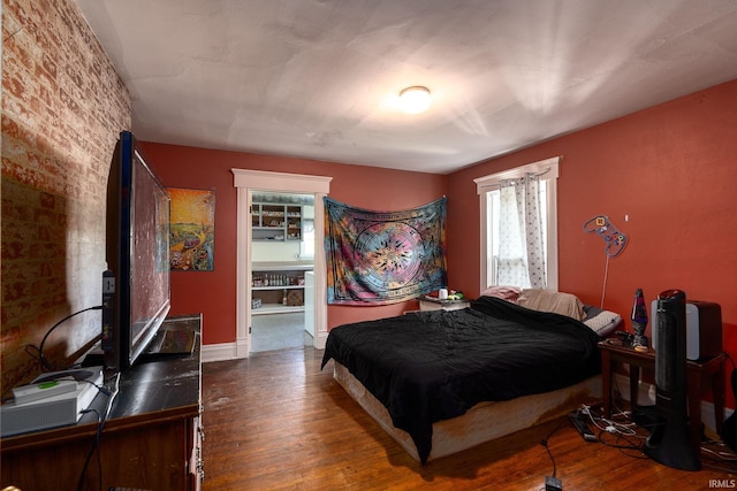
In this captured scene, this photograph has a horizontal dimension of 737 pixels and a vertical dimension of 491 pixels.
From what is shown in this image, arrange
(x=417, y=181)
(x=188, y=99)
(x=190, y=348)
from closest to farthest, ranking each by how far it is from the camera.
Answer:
(x=190, y=348) → (x=188, y=99) → (x=417, y=181)

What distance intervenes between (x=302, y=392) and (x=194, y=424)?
182 cm

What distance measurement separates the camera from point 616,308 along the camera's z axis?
2.98 m

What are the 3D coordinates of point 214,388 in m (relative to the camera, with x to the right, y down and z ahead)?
(-1.41, 1.31, 3.05)

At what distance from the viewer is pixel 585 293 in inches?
127

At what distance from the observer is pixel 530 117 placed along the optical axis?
294cm

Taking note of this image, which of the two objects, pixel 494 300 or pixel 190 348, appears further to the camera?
pixel 494 300

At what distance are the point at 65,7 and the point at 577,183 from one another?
12.8ft

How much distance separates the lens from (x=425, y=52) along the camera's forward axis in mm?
1944

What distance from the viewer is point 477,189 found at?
4555mm

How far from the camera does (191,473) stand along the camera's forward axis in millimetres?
1188

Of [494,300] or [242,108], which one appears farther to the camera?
[494,300]

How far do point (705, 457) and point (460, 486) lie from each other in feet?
5.17

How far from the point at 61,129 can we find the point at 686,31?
3.10 m

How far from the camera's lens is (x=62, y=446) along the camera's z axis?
0.92 m

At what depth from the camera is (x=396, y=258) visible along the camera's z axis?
4.75 meters

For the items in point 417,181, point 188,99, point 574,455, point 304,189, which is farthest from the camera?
point 417,181

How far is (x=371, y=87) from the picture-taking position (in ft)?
7.84

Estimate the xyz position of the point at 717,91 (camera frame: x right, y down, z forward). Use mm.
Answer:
(2487, -1098, 2361)

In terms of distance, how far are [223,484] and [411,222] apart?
3.76 metres

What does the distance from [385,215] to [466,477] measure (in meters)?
3.33

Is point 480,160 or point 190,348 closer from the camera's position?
point 190,348

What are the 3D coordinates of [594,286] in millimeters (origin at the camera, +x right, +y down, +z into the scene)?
(2151, 394, 3154)
